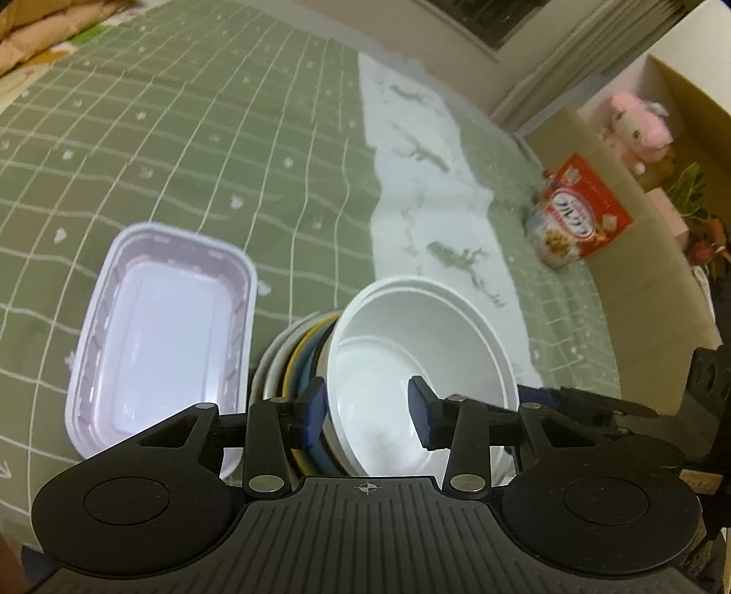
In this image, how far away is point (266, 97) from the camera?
0.45m

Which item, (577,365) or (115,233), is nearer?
(115,233)

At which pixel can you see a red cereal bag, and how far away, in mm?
(576, 215), 691 mm

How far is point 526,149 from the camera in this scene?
1.23 metres

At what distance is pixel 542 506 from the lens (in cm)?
4.9

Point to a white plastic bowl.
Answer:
(411, 357)

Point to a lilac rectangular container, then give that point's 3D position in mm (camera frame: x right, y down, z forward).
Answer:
[156,338], at (-157, 29, 221)

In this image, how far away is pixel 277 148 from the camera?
0.40m

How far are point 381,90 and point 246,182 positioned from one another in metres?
0.55

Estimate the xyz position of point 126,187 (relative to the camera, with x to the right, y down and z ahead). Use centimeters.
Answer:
(-22.5, -10.6, 25.2)

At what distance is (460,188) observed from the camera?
0.58 metres

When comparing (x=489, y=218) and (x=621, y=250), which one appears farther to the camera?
(x=621, y=250)

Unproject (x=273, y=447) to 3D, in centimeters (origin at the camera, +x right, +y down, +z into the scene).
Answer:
(-2.2, 3.5, 7.4)

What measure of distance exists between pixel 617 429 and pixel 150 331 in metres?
0.32

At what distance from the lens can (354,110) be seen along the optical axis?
576 mm

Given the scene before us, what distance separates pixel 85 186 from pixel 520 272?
27.06 inches

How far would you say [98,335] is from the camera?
0.19 m

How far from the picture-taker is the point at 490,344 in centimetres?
22.6

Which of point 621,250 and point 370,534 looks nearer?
point 370,534

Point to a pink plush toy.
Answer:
(640,128)

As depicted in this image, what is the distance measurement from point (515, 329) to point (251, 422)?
50.0 cm
